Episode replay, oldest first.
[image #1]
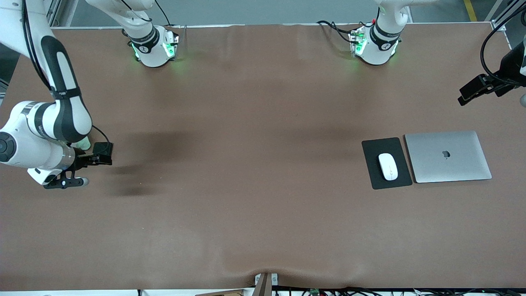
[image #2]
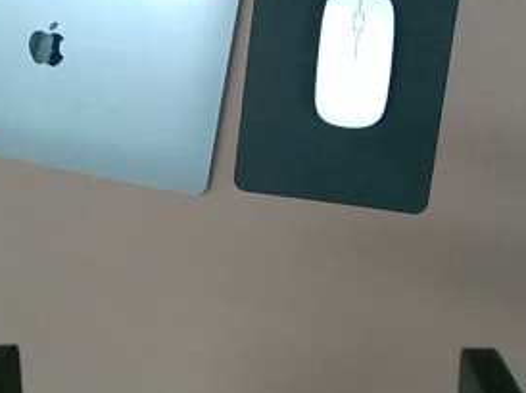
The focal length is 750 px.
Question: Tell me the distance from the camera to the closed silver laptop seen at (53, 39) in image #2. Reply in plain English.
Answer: The picture puts the closed silver laptop seen at (53, 39) in image #2 at a depth of 24.0 inches.

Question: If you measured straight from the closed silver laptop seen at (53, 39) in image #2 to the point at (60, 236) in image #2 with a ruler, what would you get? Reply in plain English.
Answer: Straight-line distance, the closed silver laptop seen at (53, 39) in image #2 to the point at (60, 236) in image #2: 6.8 inches.

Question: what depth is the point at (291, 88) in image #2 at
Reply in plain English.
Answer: The depth of the point at (291, 88) in image #2 is 24.0 inches.

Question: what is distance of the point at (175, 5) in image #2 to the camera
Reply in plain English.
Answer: The point at (175, 5) in image #2 lies at roughly 23.3 inches from the camera.

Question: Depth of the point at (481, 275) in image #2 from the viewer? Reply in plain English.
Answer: The estimated depth of the point at (481, 275) in image #2 from the camera is 25.2 inches.

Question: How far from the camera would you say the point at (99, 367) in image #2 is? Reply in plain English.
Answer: The point at (99, 367) in image #2 has a depth from the camera of 27.2 inches.

